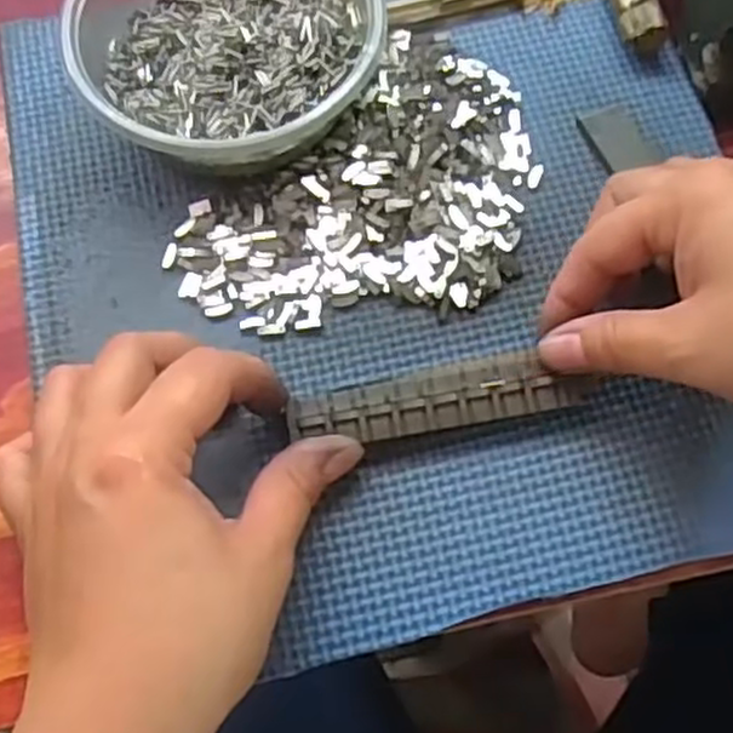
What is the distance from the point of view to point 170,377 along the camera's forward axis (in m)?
0.26

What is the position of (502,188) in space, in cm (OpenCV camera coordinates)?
(5.2, -6.8, 33.4)

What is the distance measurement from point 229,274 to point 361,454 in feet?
0.28

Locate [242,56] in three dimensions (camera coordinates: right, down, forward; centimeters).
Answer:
(-4.7, -11.8, 32.7)

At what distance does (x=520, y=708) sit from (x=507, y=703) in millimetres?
15

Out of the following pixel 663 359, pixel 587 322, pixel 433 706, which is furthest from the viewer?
pixel 433 706

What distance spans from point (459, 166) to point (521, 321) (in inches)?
2.49

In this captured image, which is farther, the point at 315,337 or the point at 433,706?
the point at 433,706

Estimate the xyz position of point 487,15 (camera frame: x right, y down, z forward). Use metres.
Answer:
(0.052, -0.150, 0.370)

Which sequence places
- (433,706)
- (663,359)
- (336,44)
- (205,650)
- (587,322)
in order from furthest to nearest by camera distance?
1. (433,706)
2. (336,44)
3. (587,322)
4. (663,359)
5. (205,650)

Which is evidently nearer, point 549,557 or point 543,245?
point 549,557

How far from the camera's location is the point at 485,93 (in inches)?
13.78

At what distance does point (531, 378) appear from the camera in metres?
0.30

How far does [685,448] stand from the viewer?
12.01 inches

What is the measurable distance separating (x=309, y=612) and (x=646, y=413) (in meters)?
0.13

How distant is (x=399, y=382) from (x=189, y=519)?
0.09 meters

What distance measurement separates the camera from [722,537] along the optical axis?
0.976 ft

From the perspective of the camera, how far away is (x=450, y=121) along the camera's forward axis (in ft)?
1.10

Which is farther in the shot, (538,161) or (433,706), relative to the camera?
(433,706)

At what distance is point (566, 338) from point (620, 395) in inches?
1.39

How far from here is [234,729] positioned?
1.409 ft

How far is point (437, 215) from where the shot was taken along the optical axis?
32.5 centimetres

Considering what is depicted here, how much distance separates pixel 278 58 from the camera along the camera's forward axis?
1.060 ft
